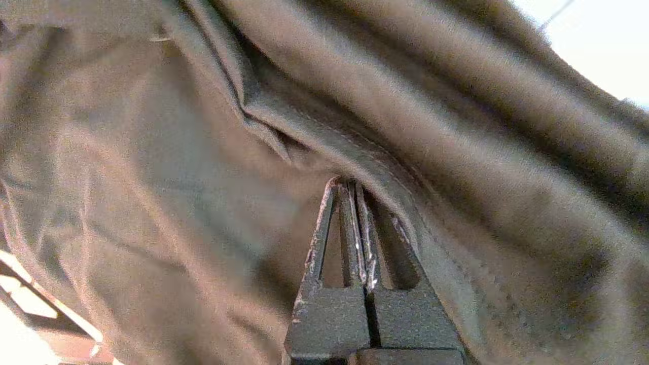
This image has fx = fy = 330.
Taking depth into account, the spot at (x=127, y=119) and the spot at (x=68, y=325) are 350 mm apart.
The photo places the spot at (x=115, y=115) at a depth of 171 mm.
From where the picture was taken, the spot at (x=127, y=119) is about 169 mm away.
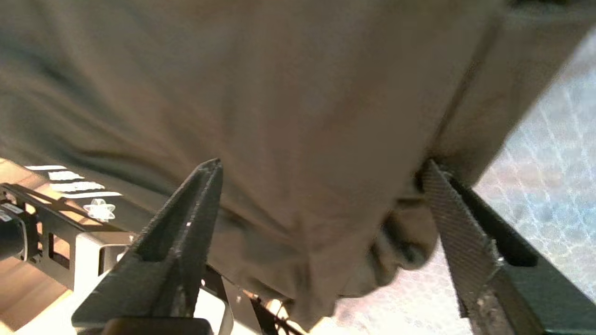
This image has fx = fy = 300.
Taking depth into account, the garment @ (x=279, y=93) and the spot at (x=170, y=67) are 58 mm apart.
The photo places the spot at (x=135, y=111) at a depth of 161 mm.
From where the picture was taken, the garment @ (x=279, y=93) is about 122 mm away.
